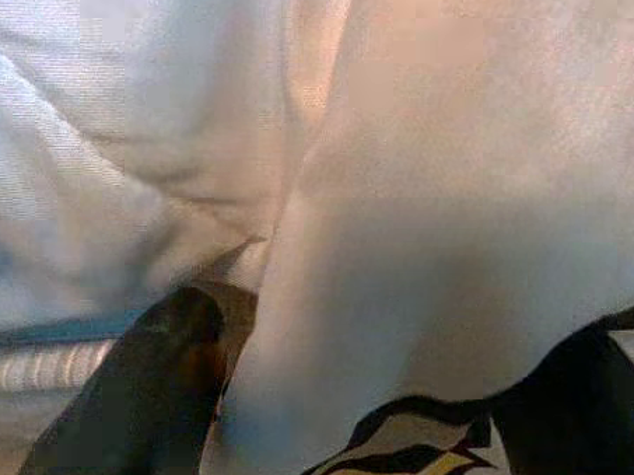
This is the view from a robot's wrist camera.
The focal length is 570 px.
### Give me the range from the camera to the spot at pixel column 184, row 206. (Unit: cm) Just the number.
8.9

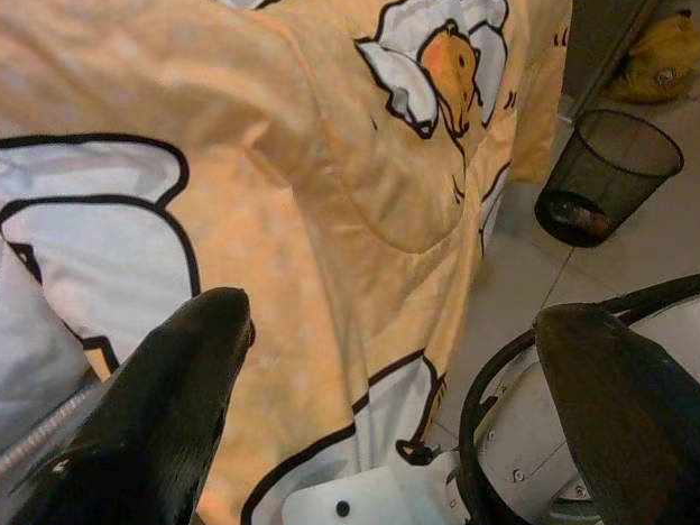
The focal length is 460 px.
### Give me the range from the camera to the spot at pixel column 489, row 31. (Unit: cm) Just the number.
51.6

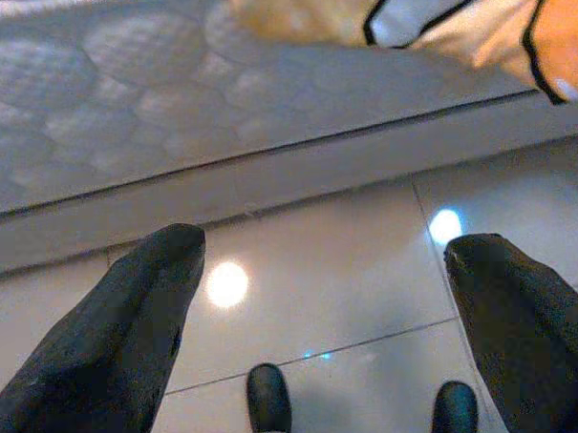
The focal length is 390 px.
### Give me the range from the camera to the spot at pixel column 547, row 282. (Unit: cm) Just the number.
7.3

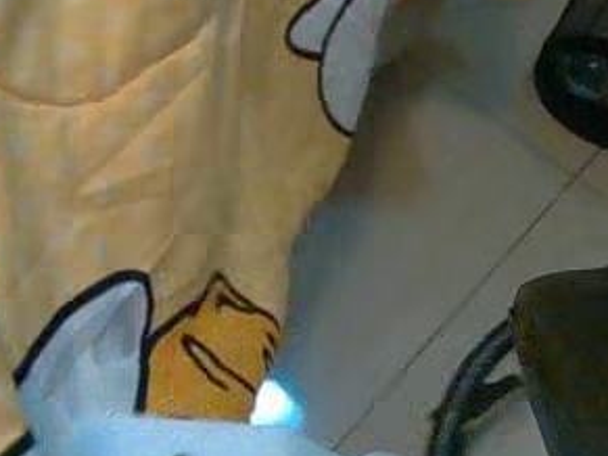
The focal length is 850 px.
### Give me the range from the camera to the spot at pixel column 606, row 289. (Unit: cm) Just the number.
9.6

